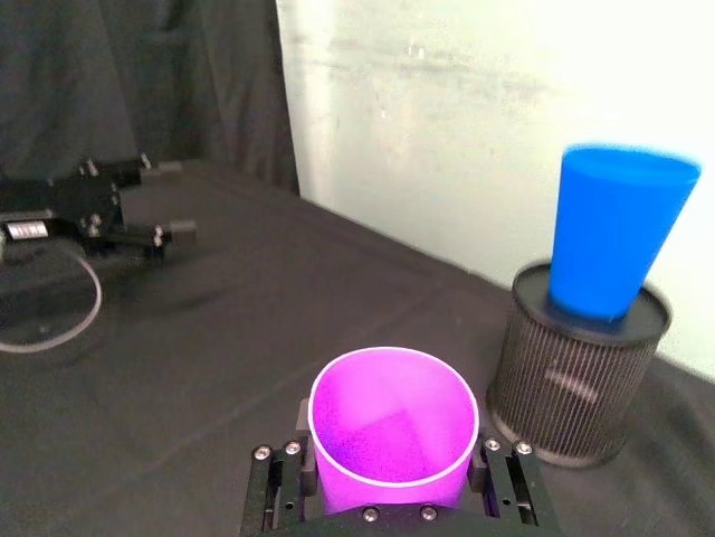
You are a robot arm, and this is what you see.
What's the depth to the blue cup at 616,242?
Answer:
21.5cm
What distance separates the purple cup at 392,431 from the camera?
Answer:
16.6cm
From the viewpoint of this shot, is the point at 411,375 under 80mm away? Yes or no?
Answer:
No
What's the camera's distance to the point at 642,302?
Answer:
25.6cm
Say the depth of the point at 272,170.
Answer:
100.3cm
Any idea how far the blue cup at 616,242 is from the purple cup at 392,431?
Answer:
14.5cm
